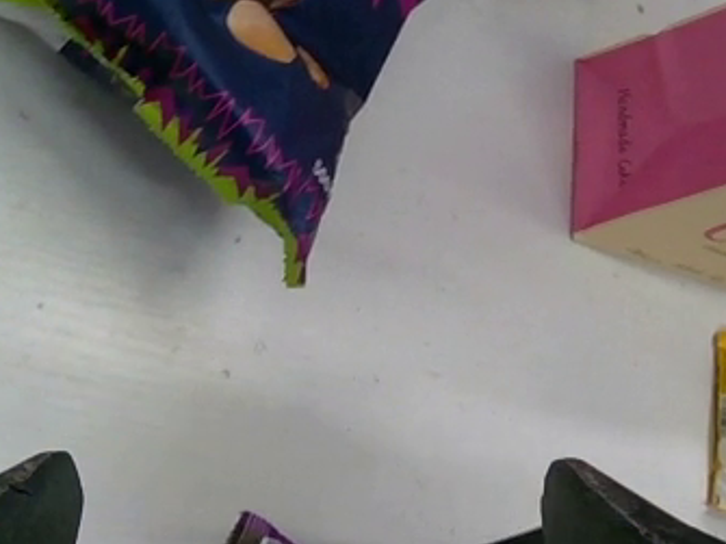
(1) Range to the surface at (503,191), in cm?
Solution: About 47.3 centimetres.
(2) Range to the surface at (284,462), in cm?
Solution: About 35.7 centimetres.
(3) Range to the surface at (675,449), in cm?
Solution: About 55.6 centimetres.
(4) Range to the surface at (451,5), in cm?
Solution: About 46.3 centimetres.
(5) Range to the surface at (553,243), in cm?
Solution: About 49.5 centimetres.
(6) Range to the surface at (449,11), in cm?
Solution: About 46.1 centimetres.
(7) Checking: how far is the surface at (675,449) from the surface at (553,243), in cm?
Solution: About 17.5 centimetres.
(8) From this vantage point, how far off is the surface at (369,107), in cm?
Solution: About 41.6 centimetres.
